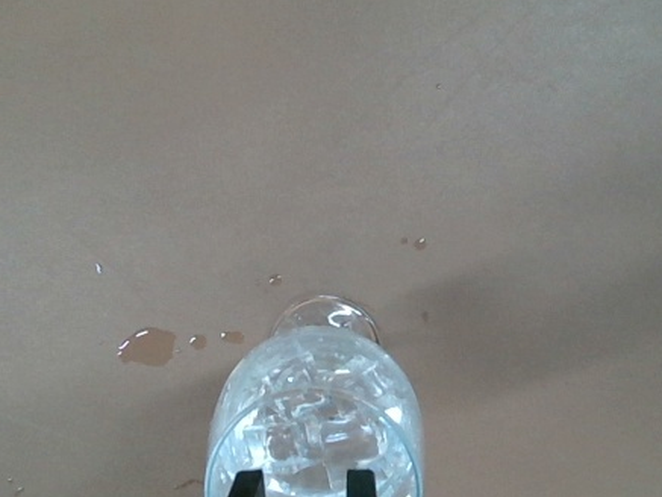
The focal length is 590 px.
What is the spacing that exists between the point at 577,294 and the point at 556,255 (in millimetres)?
28

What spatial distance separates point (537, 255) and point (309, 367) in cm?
21.4

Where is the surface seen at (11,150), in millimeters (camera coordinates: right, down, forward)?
(-193, -59, 361)

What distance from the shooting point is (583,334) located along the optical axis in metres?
0.360

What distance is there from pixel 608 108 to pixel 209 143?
24.1 cm

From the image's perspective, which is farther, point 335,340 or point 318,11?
point 318,11

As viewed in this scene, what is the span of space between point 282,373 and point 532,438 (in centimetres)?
23.7

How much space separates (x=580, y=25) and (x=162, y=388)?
0.337m

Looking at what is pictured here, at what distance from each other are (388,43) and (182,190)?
0.496 ft

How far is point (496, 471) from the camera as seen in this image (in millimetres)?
364

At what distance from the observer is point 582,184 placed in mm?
357

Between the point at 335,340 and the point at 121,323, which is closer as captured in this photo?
the point at 335,340

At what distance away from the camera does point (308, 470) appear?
0.177m

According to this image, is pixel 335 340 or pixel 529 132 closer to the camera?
pixel 335 340

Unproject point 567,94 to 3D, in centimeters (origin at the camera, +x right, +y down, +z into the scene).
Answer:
(14.2, -9.2, 35.5)

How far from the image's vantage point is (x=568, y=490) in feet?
1.194

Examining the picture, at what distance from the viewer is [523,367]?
1.185 feet

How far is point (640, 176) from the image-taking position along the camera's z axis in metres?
0.356

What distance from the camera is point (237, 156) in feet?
1.178

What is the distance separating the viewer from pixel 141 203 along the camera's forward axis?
0.361m

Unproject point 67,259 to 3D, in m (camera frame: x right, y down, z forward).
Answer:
(-0.162, 0.007, 0.363)
